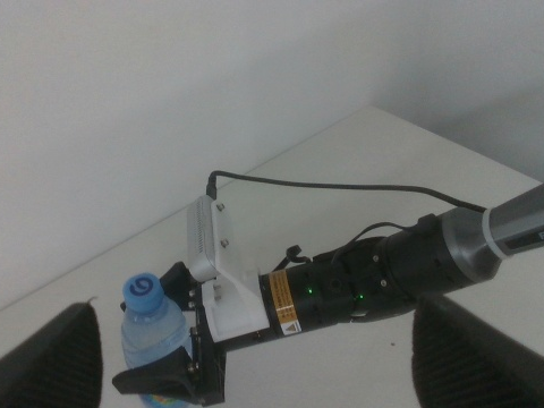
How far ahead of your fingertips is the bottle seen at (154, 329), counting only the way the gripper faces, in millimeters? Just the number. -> 252
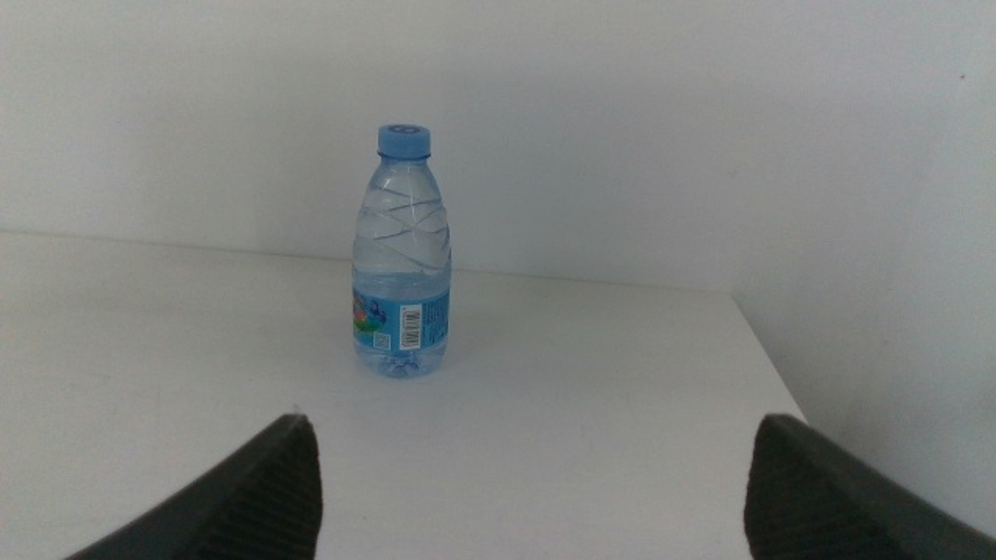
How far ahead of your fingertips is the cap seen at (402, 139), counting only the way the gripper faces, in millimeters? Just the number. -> 326
